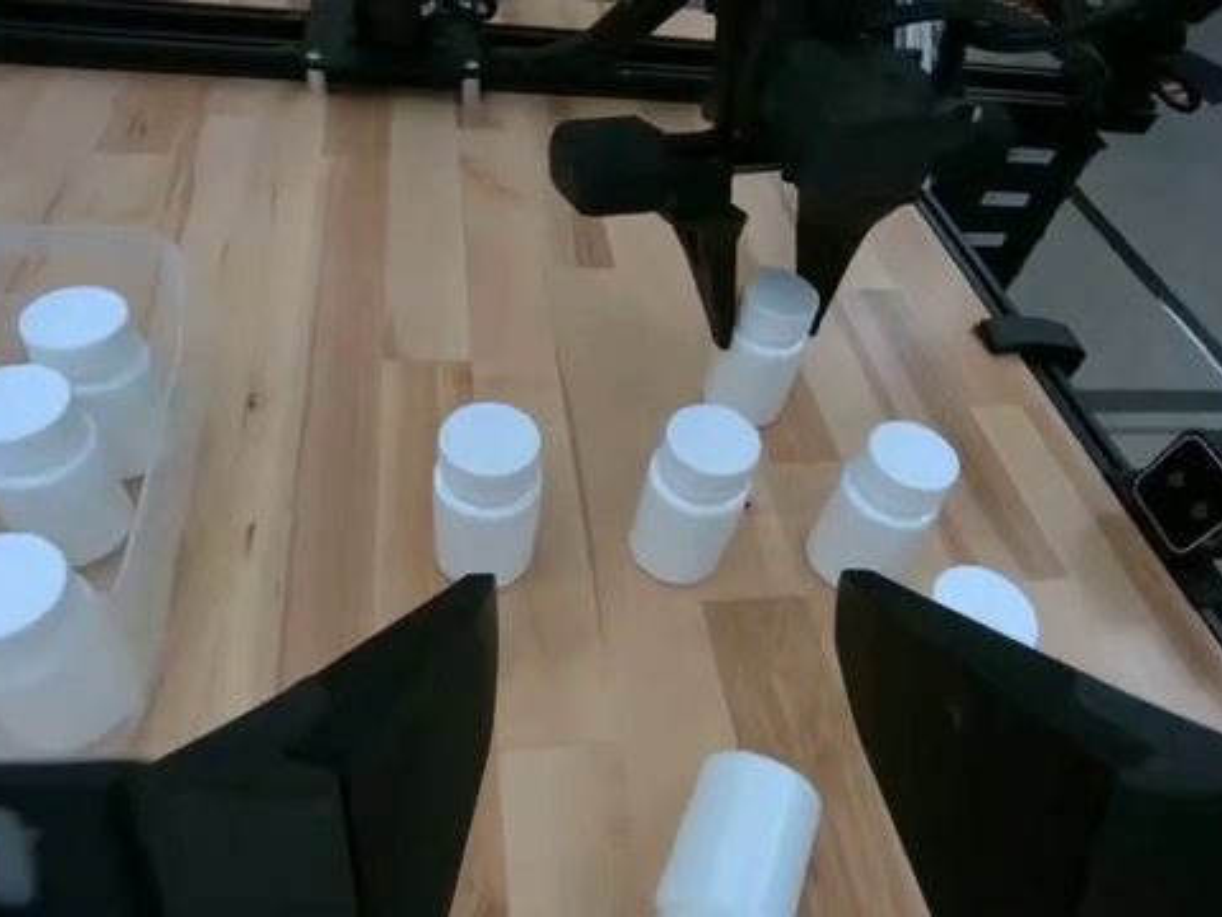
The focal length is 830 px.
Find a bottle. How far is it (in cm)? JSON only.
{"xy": [701, 469], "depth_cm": 29.6}
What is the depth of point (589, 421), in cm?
40.1
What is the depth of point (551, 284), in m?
0.47
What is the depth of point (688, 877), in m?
0.23
